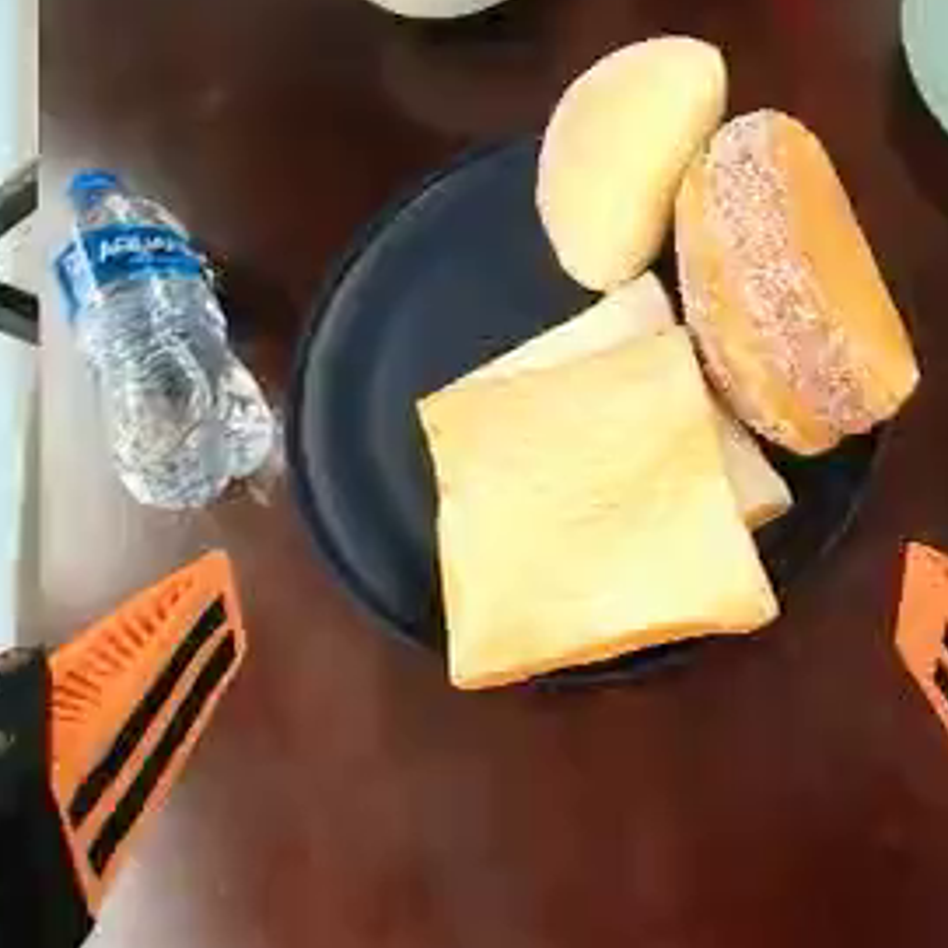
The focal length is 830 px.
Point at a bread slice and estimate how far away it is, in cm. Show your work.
Location: (592, 543)
Edges: (554, 369), (617, 656)
Size in pixels = sqrt((617 - 554)^2 + (656 - 369)^2) = 294 px
True size ≈ 10.7 cm
Depth = focal length * true size / size in pixels = 830 * 10.7 / 294 = 30.2 cm
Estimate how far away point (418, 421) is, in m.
0.36
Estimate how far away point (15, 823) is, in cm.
10.7
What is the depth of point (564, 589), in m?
0.28
